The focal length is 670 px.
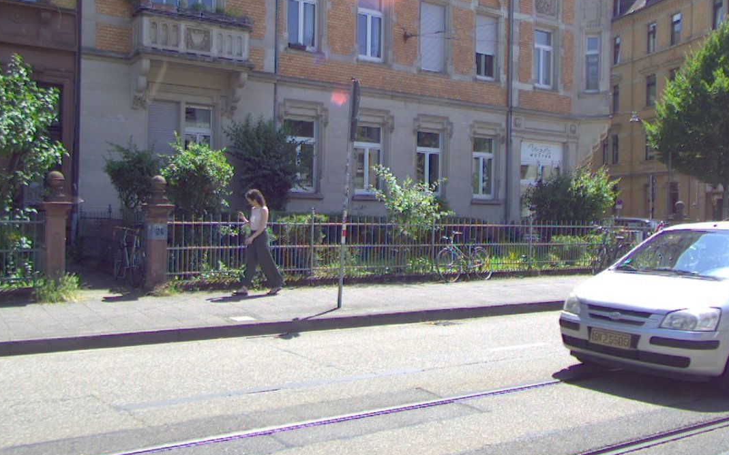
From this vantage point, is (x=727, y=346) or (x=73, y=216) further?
(x=73, y=216)

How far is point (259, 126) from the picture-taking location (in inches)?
694

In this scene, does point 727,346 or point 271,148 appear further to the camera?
point 271,148

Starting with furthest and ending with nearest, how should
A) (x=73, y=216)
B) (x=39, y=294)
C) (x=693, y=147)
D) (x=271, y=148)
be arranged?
(x=693, y=147), (x=271, y=148), (x=73, y=216), (x=39, y=294)

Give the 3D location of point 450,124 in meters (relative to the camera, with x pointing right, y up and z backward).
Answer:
(2.83, 3.35, -22.84)

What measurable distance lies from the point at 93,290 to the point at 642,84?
152 ft

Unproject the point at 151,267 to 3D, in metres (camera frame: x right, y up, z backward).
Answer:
(-3.51, -0.63, -10.76)

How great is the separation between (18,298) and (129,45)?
8459 millimetres

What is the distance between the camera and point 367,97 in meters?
20.7

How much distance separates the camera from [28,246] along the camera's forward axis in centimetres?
998

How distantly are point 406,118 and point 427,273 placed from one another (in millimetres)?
8604

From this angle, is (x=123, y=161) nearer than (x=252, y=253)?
No

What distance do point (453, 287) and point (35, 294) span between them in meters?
7.20

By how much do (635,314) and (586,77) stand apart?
2132 centimetres

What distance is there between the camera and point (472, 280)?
13631 mm

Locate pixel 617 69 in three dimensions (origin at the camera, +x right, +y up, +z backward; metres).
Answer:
(18.28, 11.16, -50.66)

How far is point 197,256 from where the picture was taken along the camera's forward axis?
11651 mm

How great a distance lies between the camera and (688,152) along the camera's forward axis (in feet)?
88.9

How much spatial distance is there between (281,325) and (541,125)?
733 inches

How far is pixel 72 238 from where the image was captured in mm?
14901

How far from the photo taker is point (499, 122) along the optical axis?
24.2 metres

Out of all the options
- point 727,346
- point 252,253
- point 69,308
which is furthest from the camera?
point 252,253

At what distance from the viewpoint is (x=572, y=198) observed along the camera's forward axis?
2098cm
